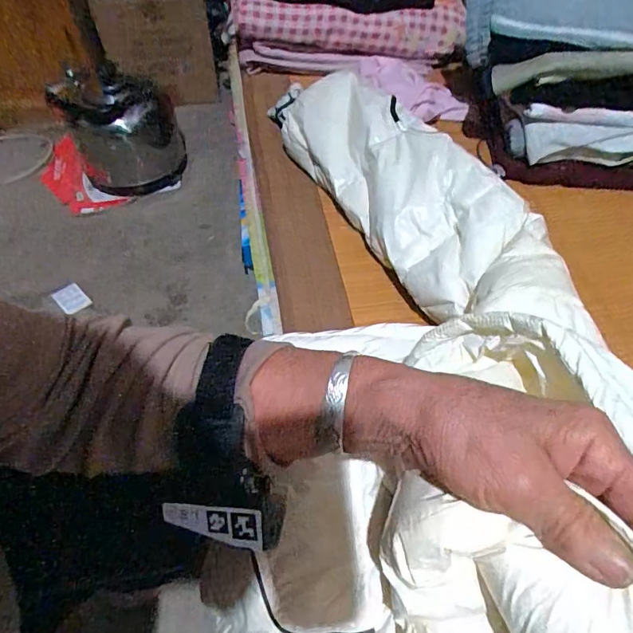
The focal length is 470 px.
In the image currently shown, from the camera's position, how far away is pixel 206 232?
106.4cm

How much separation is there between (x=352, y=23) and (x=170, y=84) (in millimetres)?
727

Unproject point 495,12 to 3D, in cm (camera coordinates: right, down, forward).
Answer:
(22.1, -37.5, 58.4)

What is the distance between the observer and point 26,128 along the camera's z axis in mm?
1099

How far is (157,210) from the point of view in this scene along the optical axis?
1.127m

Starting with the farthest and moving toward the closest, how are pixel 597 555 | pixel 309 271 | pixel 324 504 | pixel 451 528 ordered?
pixel 309 271 > pixel 324 504 > pixel 451 528 > pixel 597 555

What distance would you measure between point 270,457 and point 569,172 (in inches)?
21.90

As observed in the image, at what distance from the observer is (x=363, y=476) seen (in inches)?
13.66

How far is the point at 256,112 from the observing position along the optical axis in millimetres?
844

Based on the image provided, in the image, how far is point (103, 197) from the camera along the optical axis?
1142 mm

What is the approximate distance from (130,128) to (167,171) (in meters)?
0.121

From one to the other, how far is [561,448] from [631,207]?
0.530 m

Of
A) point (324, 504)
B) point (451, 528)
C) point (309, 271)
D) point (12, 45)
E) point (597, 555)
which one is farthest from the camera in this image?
point (12, 45)

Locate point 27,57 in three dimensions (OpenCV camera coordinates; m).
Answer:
(-0.628, -0.562, 1.028)

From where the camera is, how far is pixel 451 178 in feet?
1.589

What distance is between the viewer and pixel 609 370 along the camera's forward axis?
0.262 m

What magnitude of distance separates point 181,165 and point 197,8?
0.321 metres

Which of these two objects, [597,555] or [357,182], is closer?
[597,555]

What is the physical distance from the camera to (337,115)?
0.556 meters

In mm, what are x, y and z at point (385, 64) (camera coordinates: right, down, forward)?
(106, -387, 727)

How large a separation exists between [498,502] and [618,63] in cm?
56.0

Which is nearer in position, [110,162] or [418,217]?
[418,217]

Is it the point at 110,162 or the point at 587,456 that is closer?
the point at 587,456
